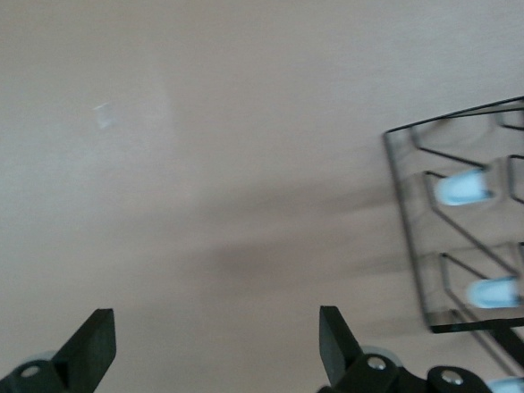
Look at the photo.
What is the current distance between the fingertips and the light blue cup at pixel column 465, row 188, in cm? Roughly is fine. ~17 centimetres.
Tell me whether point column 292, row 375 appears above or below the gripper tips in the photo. Below.
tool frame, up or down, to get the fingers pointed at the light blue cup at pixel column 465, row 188 Up.
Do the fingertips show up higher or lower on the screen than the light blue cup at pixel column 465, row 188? Lower.
